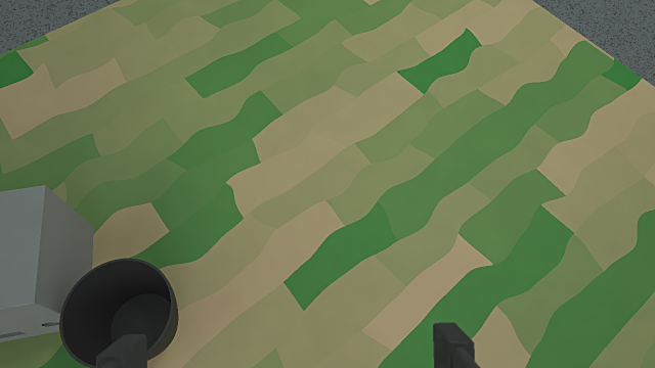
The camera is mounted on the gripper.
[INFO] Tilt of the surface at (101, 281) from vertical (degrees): 9°
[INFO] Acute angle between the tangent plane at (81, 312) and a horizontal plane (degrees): 80°
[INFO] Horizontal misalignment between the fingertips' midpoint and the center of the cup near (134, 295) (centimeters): 11.2 centimeters
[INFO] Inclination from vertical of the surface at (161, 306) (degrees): 90°
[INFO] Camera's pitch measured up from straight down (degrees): 27°
